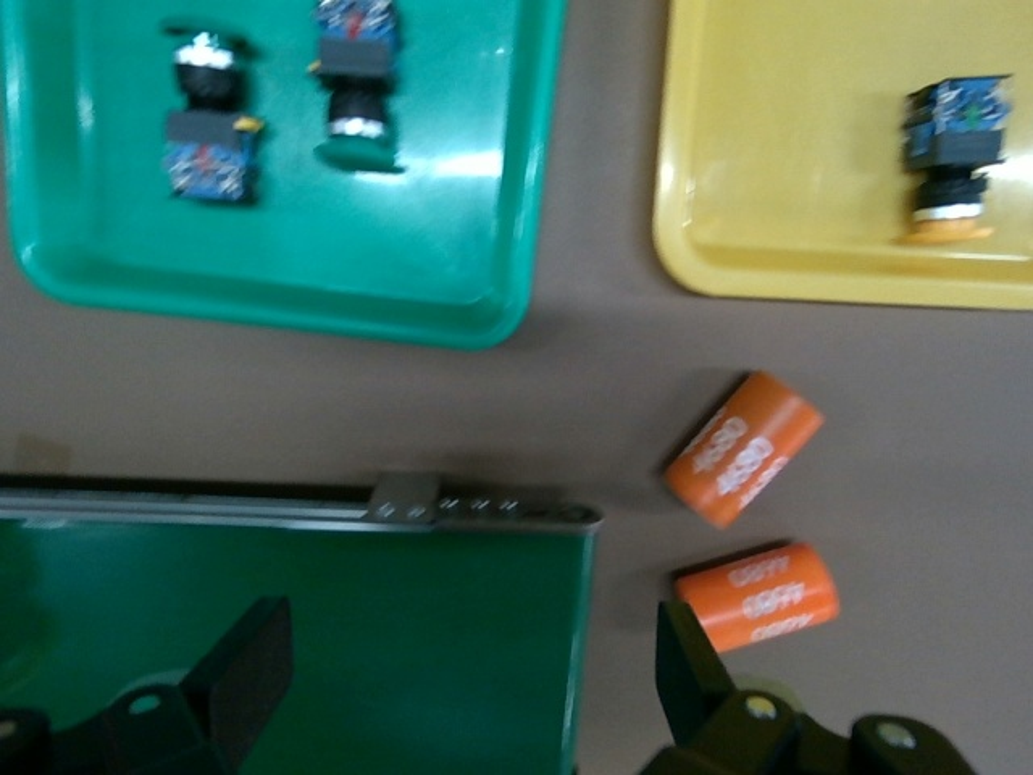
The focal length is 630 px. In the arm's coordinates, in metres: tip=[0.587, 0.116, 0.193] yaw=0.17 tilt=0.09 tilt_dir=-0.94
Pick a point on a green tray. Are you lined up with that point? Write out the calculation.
Green tray: pixel (417, 254)
Where the gripper would land: (483, 426)
Error right in the image ≈ -0.033 m
Error up in the image ≈ 0.097 m
Image right, in the arm's axes = (cos(yaw), sin(yaw)) = (cos(0.17), sin(0.17)) = (0.986, 0.169)
Image up, in the arm's axes = (-sin(yaw), cos(yaw)) = (-0.169, 0.986)
Move = error right × image right + error up × image up = -0.033 × (0.986, 0.169) + 0.097 × (-0.169, 0.986) = (-0.049, 0.090) m
Goal = tip + move = (0.587, 0.116) + (-0.049, 0.090) = (0.538, 0.206) m
Length of the move = √((-0.049)² + 0.090²) = 0.102 m
Lined up (within 0.02 m)? 0.102 ≥ 0.02, so no
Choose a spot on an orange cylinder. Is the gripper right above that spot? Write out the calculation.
Orange cylinder: pixel (765, 423)
Where the gripper would land: (483, 426)
Error right in the image ≈ 0.149 m
Error up in the image ≈ 0.007 m
Image right, in the arm's axes = (cos(yaw), sin(yaw)) = (cos(0.17), sin(0.17)) = (0.986, 0.169)
Image up, in the arm's axes = (-sin(yaw), cos(yaw)) = (-0.169, 0.986)
Move = error right × image right + error up × image up = 0.149 × (0.986, 0.169) + 0.007 × (-0.169, 0.986) = (0.146, 0.032) m
Goal = tip + move = (0.587, 0.116) + (0.146, 0.032) = (0.733, 0.148) m
Length of the move = √(0.146² + 0.032²) = 0.149 m
Lined up (within 0.02 m)? 0.149 ≥ 0.02, so no
